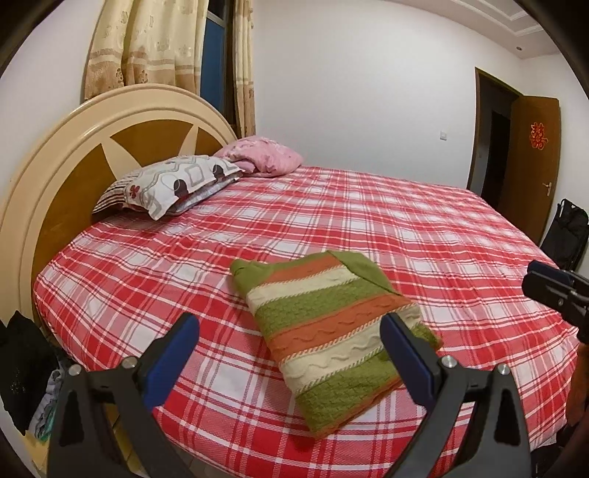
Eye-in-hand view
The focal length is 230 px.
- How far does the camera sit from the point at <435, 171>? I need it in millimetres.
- About 1946 mm.
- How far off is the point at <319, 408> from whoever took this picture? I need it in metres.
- About 0.179 m.
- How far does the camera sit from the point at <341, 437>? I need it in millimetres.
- About 185 mm.
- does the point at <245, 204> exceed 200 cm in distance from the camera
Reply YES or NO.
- NO.
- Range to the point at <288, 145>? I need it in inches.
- About 75.3 in.
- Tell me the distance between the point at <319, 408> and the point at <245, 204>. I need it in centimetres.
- About 66.2 cm.
